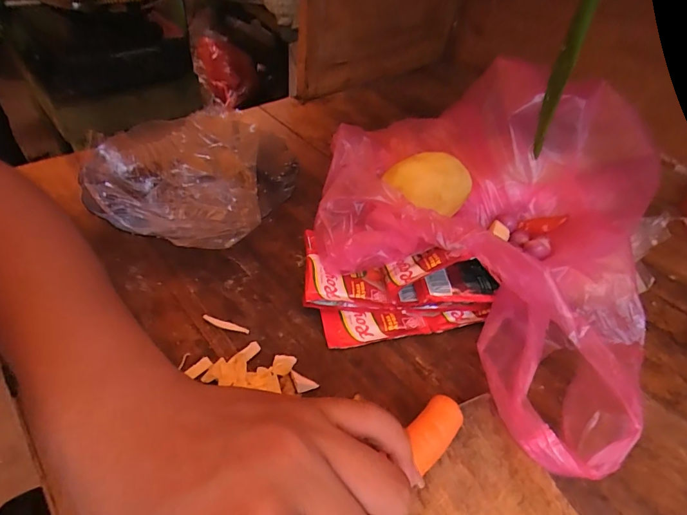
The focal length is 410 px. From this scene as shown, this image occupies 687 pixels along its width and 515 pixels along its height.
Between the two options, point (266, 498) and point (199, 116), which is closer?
point (266, 498)

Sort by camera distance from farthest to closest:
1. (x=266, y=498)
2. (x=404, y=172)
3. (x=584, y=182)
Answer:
(x=584, y=182) → (x=404, y=172) → (x=266, y=498)

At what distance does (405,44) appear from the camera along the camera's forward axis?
0.608 meters

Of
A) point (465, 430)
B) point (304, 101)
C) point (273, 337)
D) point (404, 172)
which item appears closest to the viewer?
point (465, 430)

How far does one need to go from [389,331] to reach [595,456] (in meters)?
0.141

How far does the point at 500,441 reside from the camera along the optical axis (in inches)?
9.37

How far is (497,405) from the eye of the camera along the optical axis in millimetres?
243

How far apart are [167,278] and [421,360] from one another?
202mm

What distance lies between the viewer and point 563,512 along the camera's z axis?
0.215m

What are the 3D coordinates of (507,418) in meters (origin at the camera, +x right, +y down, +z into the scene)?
(0.095, 0.093, 0.237)

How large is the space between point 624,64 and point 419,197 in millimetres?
382

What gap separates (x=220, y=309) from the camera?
0.305 meters

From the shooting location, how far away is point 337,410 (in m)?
0.178

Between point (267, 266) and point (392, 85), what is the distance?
0.449m

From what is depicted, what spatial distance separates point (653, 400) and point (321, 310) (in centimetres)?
24.1

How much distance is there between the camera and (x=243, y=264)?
1.103 feet

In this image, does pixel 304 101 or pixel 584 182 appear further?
pixel 304 101

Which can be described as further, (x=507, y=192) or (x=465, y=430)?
(x=507, y=192)

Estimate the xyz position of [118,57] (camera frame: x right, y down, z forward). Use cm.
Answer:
(-55.0, -48.9, 100.1)

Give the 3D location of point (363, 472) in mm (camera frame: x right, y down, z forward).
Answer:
(8, 84, 159)

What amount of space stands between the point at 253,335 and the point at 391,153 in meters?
0.202

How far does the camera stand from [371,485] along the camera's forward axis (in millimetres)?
158

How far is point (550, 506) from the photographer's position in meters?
0.216
